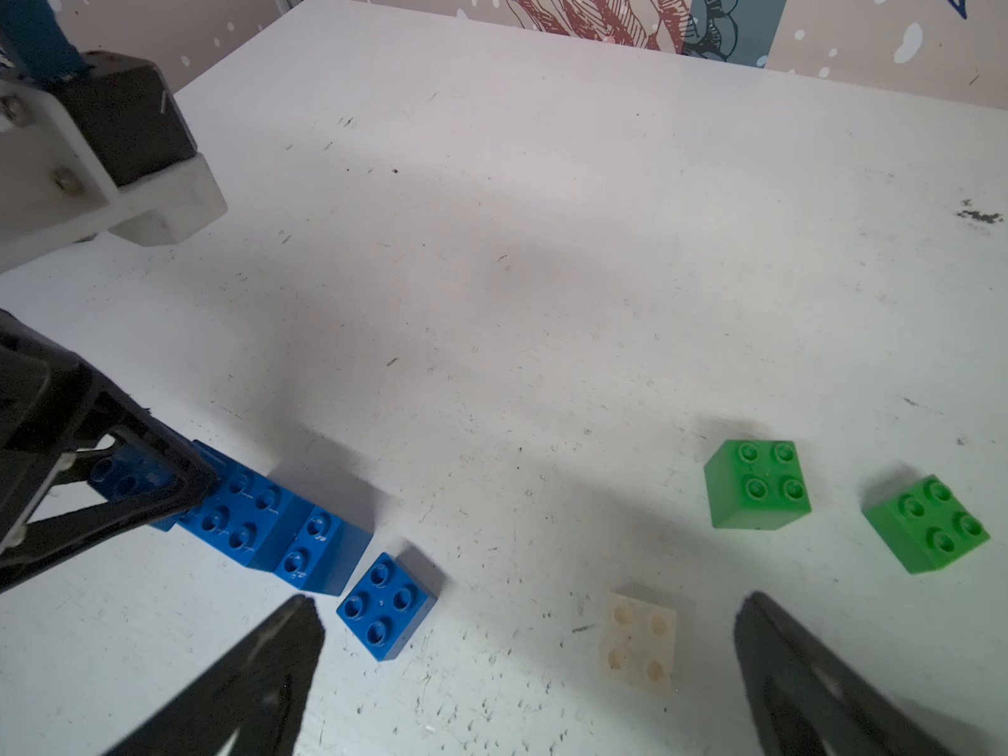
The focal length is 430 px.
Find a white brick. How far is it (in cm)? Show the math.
Pixel: (641, 637)
Opposite edges: (602, 633), (674, 648)
Size in pixels = sqrt((674 - 602)^2 + (648 - 633)^2) = 74 px
Real size: about 3.1 cm
Depth = focal length * real size / size in pixels = 430 * 3.1 / 74 = 18.0 cm
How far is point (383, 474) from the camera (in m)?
0.25
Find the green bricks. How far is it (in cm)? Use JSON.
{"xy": [758, 484], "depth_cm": 19.5}
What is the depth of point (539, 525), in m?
0.23
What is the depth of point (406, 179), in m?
0.38
